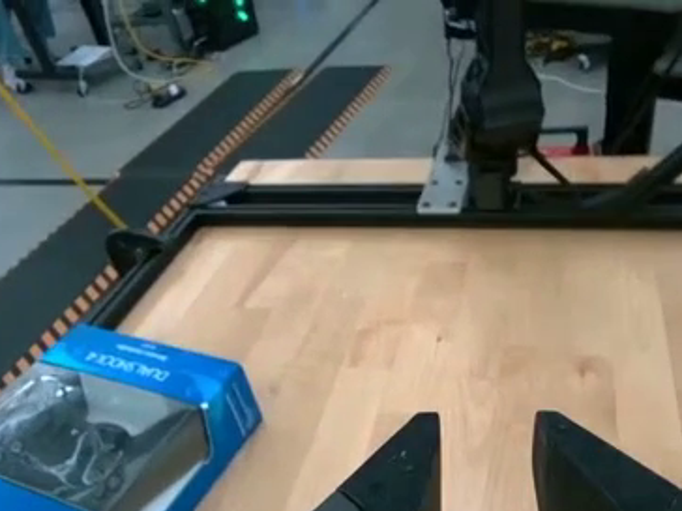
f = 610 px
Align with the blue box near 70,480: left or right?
Left
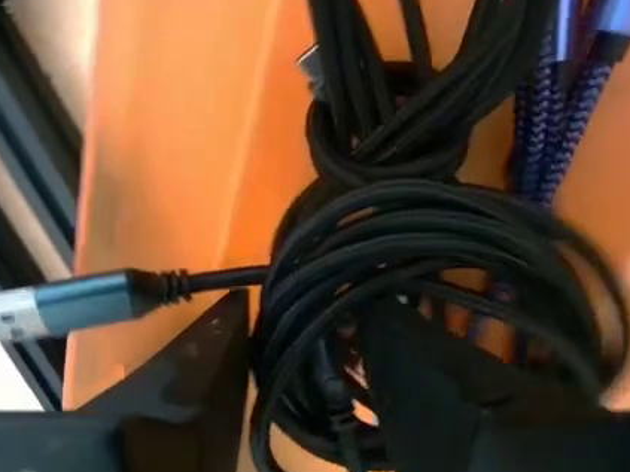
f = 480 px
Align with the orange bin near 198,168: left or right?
Left
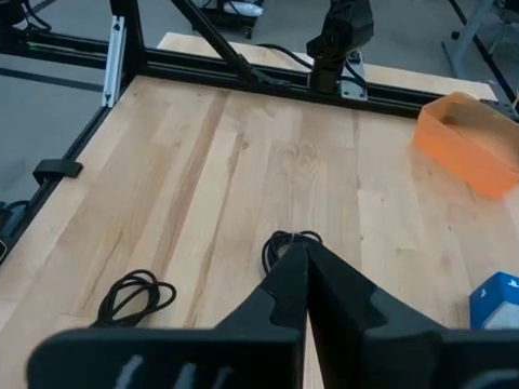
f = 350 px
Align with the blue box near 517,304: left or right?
Right
